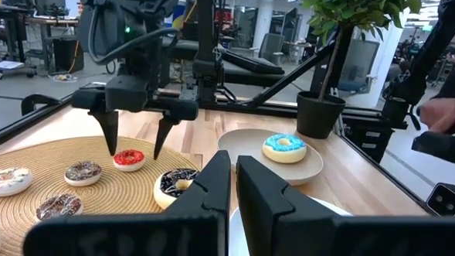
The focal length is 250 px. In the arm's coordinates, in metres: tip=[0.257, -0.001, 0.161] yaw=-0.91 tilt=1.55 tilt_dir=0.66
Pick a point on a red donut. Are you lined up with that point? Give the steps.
Red donut: at (129, 158)
Spot straight below the gripper: below the image
Gap right in the image ≈ -0.138 m
Gap up in the image ≈ 0.287 m
Image right, in the arm's axes = (cos(yaw), sin(yaw)) = (cos(-0.91), sin(-0.91)) = (0.614, -0.790)
Image up, in the arm's axes = (-sin(yaw), cos(yaw)) = (0.790, 0.614)
Move = gap right * image right + gap up * image up = -0.138 * (0.614, -0.790) + 0.287 * (0.790, 0.614) = (0.142, 0.285) m
Target = tip + move = (0.257, -0.001) + (0.142, 0.285) = (0.399, 0.284) m
Length of the move = sqrt(0.142^2 + 0.285^2) = 0.318 m
Lined up (within 0.02 m)? 0.318 >= 0.02, so no
